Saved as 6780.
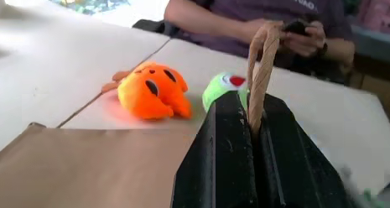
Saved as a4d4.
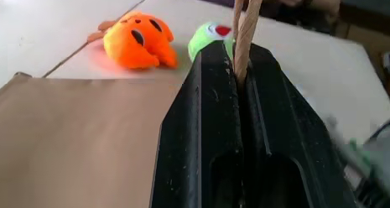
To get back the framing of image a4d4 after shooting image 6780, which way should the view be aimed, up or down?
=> down
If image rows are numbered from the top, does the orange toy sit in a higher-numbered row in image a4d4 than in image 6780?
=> no
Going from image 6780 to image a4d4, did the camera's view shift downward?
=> yes
